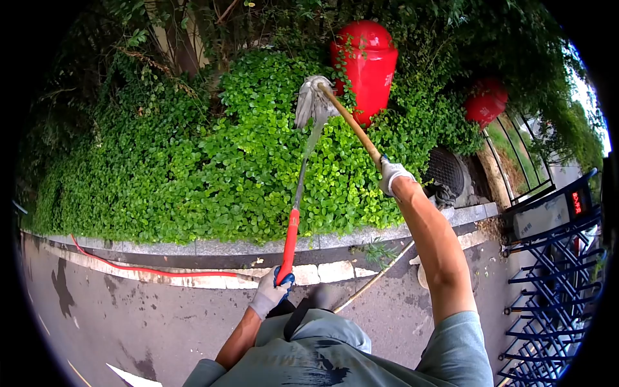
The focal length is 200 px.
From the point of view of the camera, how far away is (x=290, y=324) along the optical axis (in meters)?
0.428

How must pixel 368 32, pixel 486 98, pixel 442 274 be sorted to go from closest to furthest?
pixel 442 274
pixel 368 32
pixel 486 98

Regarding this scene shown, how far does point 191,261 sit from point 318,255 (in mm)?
961

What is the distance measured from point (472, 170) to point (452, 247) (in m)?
2.150

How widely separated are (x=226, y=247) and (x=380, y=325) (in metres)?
1.219

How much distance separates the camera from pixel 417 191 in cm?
38.5

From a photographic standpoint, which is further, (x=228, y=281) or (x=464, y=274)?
(x=228, y=281)

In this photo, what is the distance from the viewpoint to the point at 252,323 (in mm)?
388

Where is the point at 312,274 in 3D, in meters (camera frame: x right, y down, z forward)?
(-0.006, 0.498, 1.284)

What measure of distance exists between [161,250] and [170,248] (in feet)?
0.320

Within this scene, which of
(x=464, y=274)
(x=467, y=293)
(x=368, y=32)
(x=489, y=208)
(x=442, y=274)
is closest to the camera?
(x=467, y=293)

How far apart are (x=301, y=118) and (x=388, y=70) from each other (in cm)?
67.3

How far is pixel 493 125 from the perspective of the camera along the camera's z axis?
192.5 cm

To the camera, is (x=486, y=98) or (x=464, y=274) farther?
(x=486, y=98)

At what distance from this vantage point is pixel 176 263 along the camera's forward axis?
1.225 metres

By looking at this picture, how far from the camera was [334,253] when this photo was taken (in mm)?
1330

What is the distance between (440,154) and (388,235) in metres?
1.033

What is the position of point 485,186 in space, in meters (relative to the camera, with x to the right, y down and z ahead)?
(1.918, -0.160, 1.579)

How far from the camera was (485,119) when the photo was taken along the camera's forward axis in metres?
1.254

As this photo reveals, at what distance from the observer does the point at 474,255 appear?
4.333 ft

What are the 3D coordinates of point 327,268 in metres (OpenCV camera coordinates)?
(0.093, 0.464, 1.317)

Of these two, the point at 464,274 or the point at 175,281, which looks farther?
the point at 175,281

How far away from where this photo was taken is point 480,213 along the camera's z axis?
1.393 m
